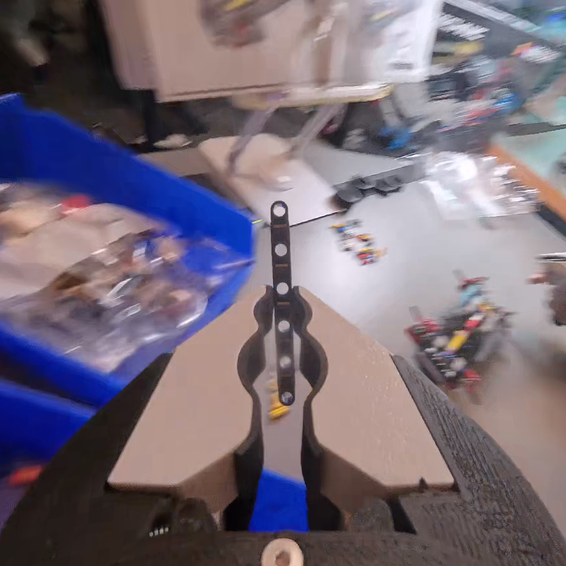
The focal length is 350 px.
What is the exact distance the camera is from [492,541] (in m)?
0.051

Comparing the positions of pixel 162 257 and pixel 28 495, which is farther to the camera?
pixel 162 257

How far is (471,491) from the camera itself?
0.059m

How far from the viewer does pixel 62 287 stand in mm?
281

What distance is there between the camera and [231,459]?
6.5 centimetres

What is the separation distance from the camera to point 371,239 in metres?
0.584

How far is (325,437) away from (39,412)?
0.687ft

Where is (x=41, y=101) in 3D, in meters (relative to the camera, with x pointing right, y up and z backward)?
(-1.134, 0.830, -1.772)

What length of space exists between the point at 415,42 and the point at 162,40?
1.397 feet

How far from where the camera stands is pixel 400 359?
0.093m

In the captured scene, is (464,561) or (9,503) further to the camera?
(9,503)

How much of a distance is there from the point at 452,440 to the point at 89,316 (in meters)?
0.262

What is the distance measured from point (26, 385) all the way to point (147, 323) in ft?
0.406

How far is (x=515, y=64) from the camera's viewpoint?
2.385 ft

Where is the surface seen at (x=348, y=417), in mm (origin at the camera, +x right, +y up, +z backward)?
(15, -30, -74)

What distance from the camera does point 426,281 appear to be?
1.834 ft

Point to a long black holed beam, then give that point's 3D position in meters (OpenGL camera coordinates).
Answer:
(279, 248), at (-0.001, 0.012, -0.147)
